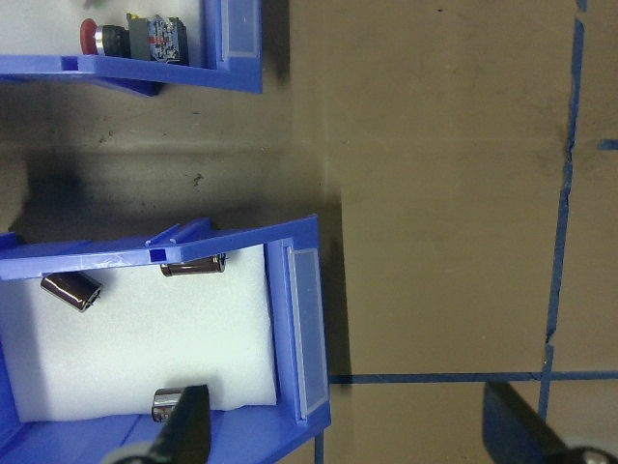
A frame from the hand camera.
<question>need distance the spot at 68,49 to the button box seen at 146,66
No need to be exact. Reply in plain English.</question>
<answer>About 6 in apart.</answer>
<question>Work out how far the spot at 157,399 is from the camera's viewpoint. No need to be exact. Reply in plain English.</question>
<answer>The spot at 157,399 sits about 16 in away.</answer>
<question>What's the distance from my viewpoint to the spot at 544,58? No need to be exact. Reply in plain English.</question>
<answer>About 16 in.</answer>
